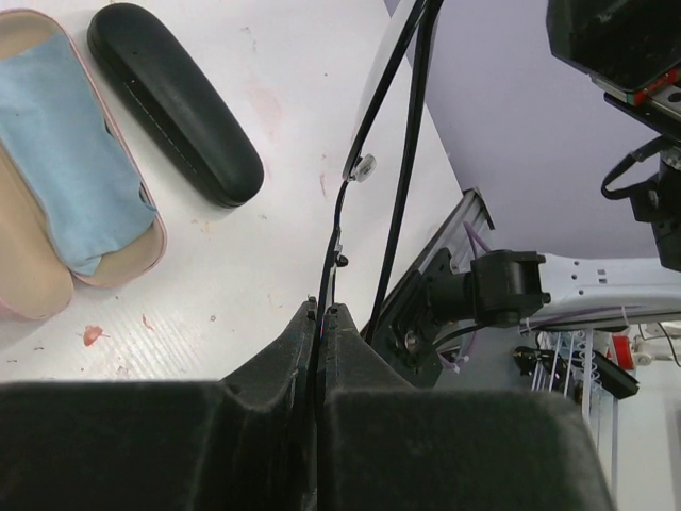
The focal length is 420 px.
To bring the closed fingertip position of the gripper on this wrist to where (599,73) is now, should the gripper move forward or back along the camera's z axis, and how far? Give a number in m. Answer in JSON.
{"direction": "forward", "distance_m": 0.049}

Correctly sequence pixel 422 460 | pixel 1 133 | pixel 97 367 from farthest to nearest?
pixel 97 367
pixel 1 133
pixel 422 460

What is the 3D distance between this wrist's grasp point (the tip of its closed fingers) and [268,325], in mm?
224

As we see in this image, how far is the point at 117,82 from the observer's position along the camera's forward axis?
29.8 cm

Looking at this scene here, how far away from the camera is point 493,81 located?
2.223ft

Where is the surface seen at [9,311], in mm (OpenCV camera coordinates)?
(-157, 24, 193)

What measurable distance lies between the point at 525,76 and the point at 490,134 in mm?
105

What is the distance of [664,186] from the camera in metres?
0.260

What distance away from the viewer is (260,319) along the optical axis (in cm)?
35.6

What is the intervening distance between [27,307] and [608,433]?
1.092 m

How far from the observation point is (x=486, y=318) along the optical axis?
1.613 ft

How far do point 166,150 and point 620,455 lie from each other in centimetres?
109.6

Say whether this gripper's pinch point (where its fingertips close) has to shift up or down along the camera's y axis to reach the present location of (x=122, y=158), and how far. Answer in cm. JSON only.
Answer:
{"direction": "up", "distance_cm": 8.0}

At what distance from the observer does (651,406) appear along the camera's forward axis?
102.2 cm

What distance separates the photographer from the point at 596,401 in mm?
958

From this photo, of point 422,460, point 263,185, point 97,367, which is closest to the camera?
point 422,460

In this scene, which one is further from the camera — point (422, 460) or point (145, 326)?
point (145, 326)

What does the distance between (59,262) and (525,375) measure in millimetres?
784

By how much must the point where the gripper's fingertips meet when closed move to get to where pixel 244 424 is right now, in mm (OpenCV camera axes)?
(-4, -2, -107)

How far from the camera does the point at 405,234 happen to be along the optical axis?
22.35 inches

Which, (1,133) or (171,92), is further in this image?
(171,92)

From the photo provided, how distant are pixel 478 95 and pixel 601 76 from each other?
54.5cm

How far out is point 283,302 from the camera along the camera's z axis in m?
0.379

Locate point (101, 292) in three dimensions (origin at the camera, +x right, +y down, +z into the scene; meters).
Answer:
(-0.155, 0.020, 0.266)

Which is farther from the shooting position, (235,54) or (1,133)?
(235,54)

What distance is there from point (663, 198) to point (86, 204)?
366 mm

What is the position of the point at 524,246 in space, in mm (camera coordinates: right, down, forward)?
(347, -27, 797)
